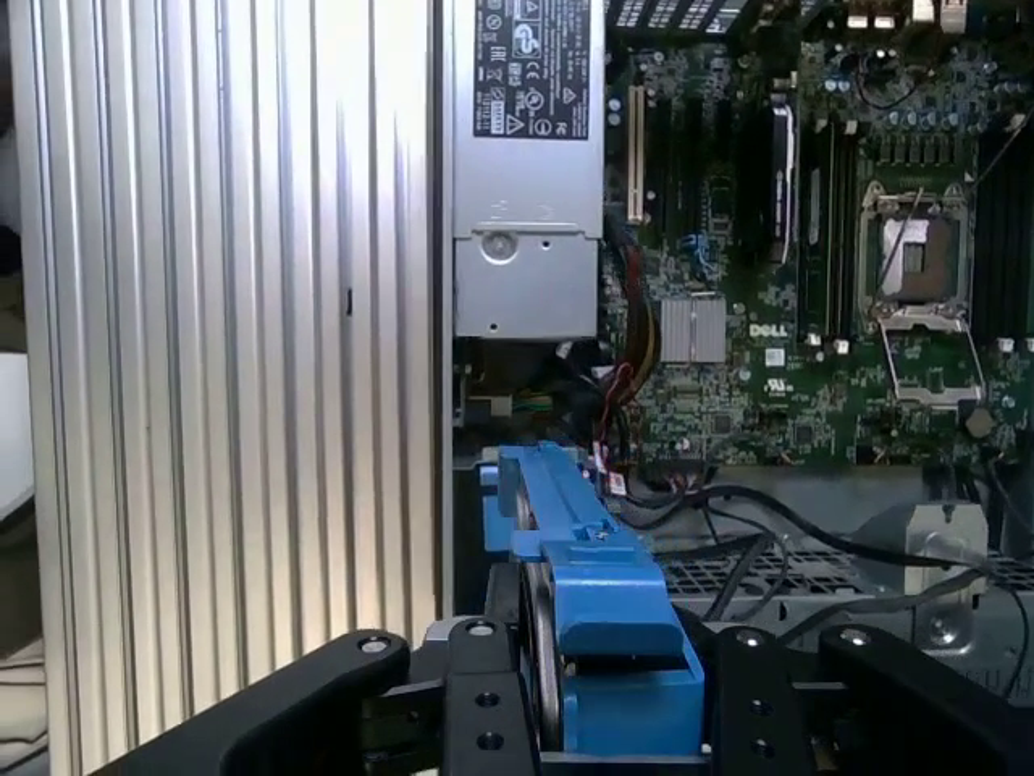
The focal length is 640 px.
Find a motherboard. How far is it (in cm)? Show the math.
Pixel: (860, 332)
Edge pixels: (816, 41), (823, 462)
Size in pixels = √((823 − 816)² + (462 − 41)²) = 421 px
Real size ≈ 28.5 cm
Depth = focal length × real size / size in pixels = 640 × 28.5 / 421 = 43.3 cm
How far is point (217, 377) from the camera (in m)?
0.46
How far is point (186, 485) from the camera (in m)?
0.46
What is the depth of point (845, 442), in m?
0.45
